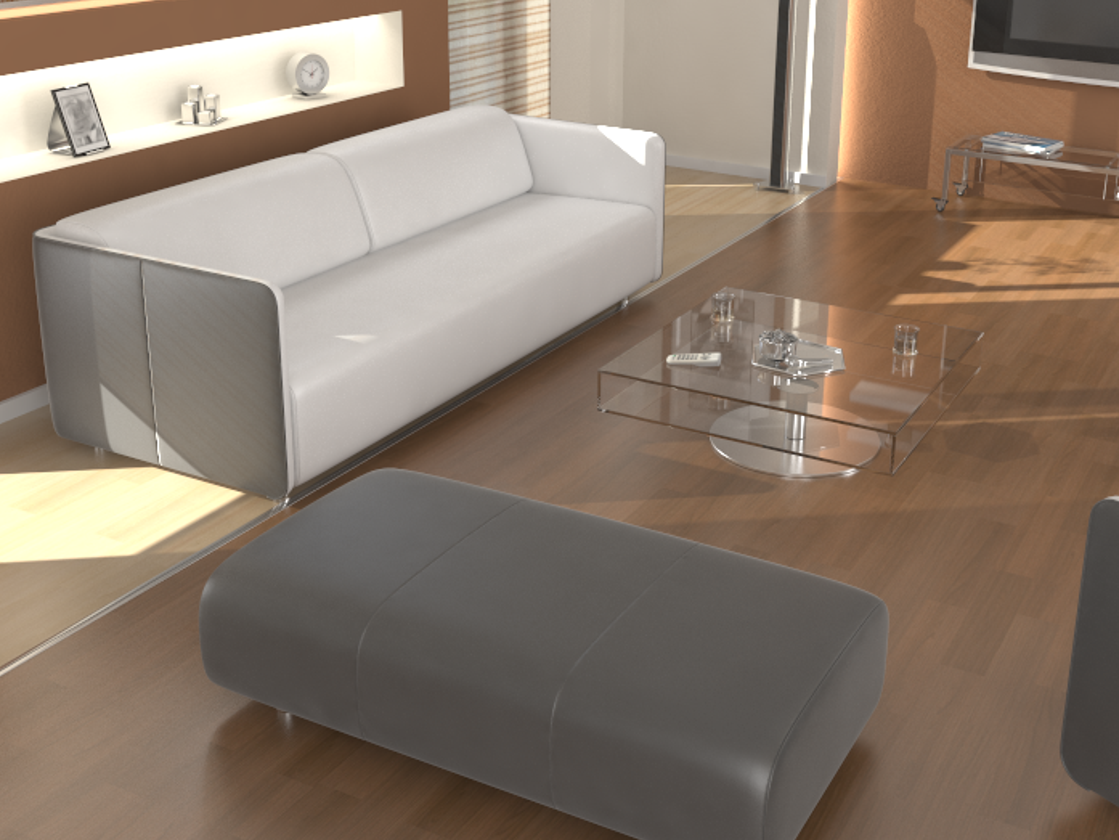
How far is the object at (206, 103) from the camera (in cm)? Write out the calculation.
Opposite edges: (181, 119), (226, 119)
Real size ≈ 16.3 cm
Size in pixels = 226 − 181 = 45 px
Focal length ≈ 1420 px
Depth = focal length × real size / size in pixels = 1420 × 16.3 / 45 = 514.4 cm
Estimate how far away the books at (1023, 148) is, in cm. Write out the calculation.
Opposite edges: (982, 145), (1060, 150)
Real size ≈ 38.6 cm
Size in pixels = √((1060 − 982)² + (150 − 145)²) = 78 px
Depth = focal length × real size / size in pixels = 1420 × 38.6 / 78 = 702.7 cm
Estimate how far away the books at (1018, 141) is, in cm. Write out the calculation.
Opposite edges: (981, 138), (1061, 149)
Real size ≈ 39.7 cm
Size in pixels = √((1061 − 981)² + (149 − 138)²) = 81 px
Depth = focal length × real size / size in pixels = 1420 × 39.7 / 81 = 696.0 cm
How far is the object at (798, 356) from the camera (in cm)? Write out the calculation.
Opposite edges: (754, 347), (844, 368)
Real size ≈ 27.6 cm
Size in pixels = √((844 − 754)² + (368 − 347)²) = 92 px
Depth = focal length × real size / size in pixels = 1420 × 27.6 / 92 = 426.0 cm
